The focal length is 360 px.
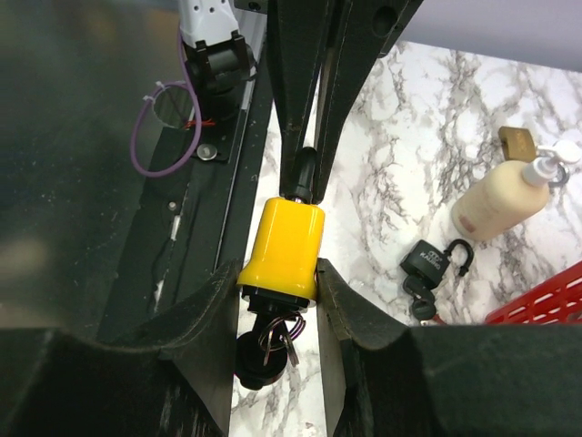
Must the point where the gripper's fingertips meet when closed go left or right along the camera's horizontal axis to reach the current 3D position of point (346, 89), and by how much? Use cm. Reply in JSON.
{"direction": "right", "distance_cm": 2.6}

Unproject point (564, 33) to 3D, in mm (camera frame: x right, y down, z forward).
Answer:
(534, -369, 697)

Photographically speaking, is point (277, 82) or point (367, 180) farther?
point (367, 180)

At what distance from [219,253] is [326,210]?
6.65 inches

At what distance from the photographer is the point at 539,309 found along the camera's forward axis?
0.368m

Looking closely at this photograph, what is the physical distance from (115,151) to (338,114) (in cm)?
49.5

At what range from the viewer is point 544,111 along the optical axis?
671mm

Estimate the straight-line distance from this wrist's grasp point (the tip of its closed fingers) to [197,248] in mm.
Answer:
365

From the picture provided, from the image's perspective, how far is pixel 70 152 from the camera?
0.527 metres

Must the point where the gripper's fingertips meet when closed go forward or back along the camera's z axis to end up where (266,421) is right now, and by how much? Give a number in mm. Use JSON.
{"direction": "forward", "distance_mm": 265}

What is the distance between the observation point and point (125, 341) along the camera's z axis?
7.0 centimetres

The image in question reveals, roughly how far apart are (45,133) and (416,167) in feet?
1.907

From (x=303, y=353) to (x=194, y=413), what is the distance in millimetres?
400

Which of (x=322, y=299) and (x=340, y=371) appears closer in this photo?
(x=340, y=371)

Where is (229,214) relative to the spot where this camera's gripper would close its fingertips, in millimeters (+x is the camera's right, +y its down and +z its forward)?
(-87, -28, 371)

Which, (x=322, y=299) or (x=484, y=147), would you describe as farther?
(x=484, y=147)

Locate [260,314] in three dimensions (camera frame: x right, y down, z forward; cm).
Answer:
(-1.2, 3.3, 12.6)

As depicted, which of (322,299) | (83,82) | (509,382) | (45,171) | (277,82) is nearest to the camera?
(509,382)

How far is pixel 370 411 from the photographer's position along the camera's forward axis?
2.37 inches

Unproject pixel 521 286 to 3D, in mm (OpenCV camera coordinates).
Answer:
(335, 97, 520)

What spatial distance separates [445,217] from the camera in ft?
1.814

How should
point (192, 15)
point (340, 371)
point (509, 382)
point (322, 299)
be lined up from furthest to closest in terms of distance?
1. point (192, 15)
2. point (322, 299)
3. point (340, 371)
4. point (509, 382)

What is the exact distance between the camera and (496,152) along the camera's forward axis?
617 millimetres

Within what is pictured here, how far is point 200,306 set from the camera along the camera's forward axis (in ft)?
0.312

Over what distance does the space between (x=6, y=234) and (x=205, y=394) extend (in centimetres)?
52.8

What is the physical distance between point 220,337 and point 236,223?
42.1 cm

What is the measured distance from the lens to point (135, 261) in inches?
18.58
